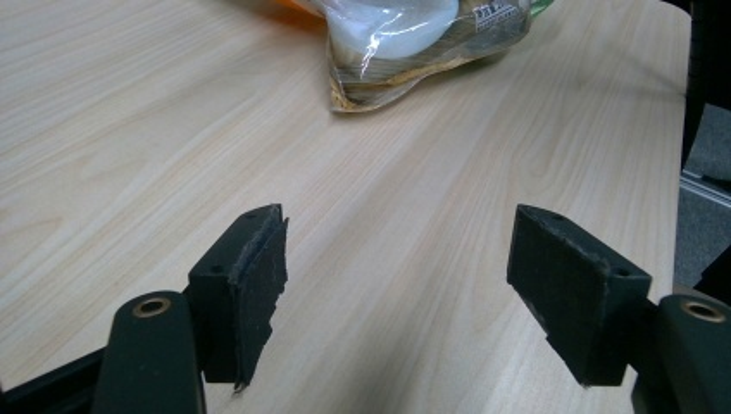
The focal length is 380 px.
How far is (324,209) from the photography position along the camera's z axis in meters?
0.17

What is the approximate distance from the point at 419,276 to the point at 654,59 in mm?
272

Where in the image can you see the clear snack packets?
(414, 43)

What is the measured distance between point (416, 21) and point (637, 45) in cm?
20.5

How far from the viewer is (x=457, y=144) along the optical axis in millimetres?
207

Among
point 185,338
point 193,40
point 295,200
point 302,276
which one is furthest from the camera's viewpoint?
point 193,40

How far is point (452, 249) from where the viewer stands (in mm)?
166

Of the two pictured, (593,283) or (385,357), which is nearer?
(593,283)

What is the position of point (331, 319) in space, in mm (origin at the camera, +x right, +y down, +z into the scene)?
(-13, 43, 142)

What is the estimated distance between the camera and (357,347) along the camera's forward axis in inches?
5.39

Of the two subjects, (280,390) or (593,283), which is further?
(280,390)

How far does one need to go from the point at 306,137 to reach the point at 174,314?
14.6 cm

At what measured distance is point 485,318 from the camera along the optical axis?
14.8cm

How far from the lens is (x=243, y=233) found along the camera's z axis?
3.25 inches

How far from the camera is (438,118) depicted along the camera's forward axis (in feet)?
0.71

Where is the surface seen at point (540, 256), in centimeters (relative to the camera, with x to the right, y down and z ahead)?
(4.0, 1.1, 8.6)

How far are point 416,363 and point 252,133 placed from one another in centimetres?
13.8

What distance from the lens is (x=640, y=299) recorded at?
0.07m
